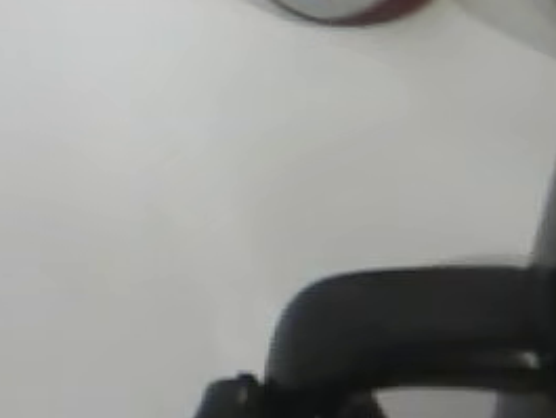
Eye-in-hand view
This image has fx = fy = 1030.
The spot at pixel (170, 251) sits 22.0 cm from the camera.
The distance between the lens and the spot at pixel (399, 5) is 26.3 cm.
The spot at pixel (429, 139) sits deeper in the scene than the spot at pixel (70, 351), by 3.2 cm.
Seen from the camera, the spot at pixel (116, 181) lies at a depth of 23.6 cm.
